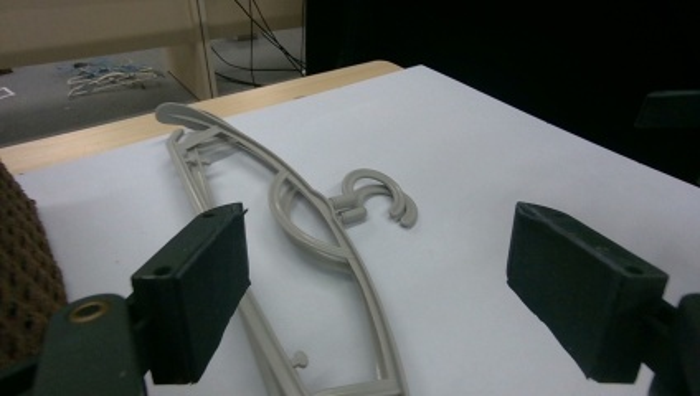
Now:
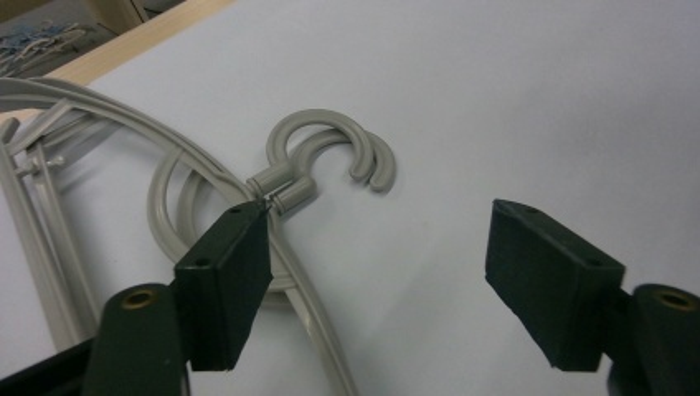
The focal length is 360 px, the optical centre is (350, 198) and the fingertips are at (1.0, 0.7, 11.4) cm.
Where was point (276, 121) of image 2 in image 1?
[348, 170]
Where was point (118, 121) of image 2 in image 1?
[245, 146]
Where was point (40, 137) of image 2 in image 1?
[197, 144]
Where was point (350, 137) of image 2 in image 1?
[392, 191]
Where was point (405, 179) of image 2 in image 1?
[423, 222]
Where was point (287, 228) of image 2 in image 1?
[347, 233]
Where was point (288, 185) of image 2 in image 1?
[348, 209]
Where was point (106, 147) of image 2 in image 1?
[229, 160]
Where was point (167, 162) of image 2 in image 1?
[279, 178]
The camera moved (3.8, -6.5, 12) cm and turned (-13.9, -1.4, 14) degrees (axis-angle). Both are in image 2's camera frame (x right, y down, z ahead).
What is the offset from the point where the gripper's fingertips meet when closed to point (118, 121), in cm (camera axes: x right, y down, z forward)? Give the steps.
Same point in image 1: (245, 146)
Lens distortion: small
Without the rotation = (245, 146) rotated by (13.9, 1.4, -14) degrees = (228, 82)
Shift in x = 228 - 118 = 110 px
Pixels from centre = 228 - 350 = -122 px
Depth = (focal length × move right - pixels from centre × move ahead) / shift = (360 × 3.8 - (-122) × 12) / 110 = (1368 - (-1464)) / 110 = 2832 / 110 = 25.7 cm
Right of the camera ≈ -16.8 cm
Down from the camera ≈ -5.6 cm
From the fingertips = (right, down, depth) - fingertips = (-16.8, -5.6, 25.7) - (1.0, 0.7, 11.4) = (-17.8, -6.3, 14.3) cm
Between the fingers? no
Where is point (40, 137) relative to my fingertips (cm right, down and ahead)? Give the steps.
Same point in image 1: (197, 144)
Lens distortion: small
Without the rotation = (197, 144) rotated by (13.9, 1.4, -14) degrees = (179, 92)
Shift in x = 179 - 40 = 139 px
Pixels from centre = 179 - 350 = -171 px
Depth = (focal length × move right - pixels from centre × move ahead) / shift = (360 × 3.8 - (-171) × 12) / 139 = (1368 - (-2052)) / 139 = 3420 / 139 = 24.6 cm
Right of the camera ≈ -21.5 cm
Down from the camera ≈ -4.2 cm
From the fingertips = (right, down, depth) - fingertips = (-21.5, -4.2, 24.6) - (1.0, 0.7, 11.4) = (-22.5, -4.9, 13.2) cm
Between the fingers? no
